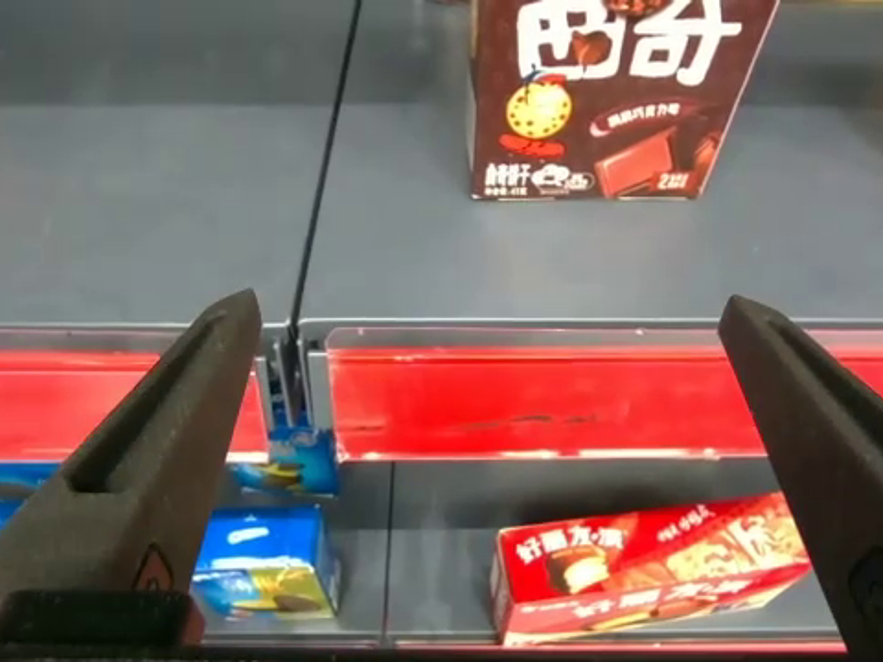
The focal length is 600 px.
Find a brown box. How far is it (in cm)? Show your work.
Position in the image: (607, 76)
Edge pixels: (473, 99), (738, 99)
Span in pixels = 738 - 473 = 265 px
Physical span ≈ 8.9 cm
Depth = focal length × physical span / span in pixels = 600 × 8.9 / 265 = 20.2 cm
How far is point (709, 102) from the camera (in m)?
0.201
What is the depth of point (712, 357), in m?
0.192
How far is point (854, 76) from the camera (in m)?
0.294
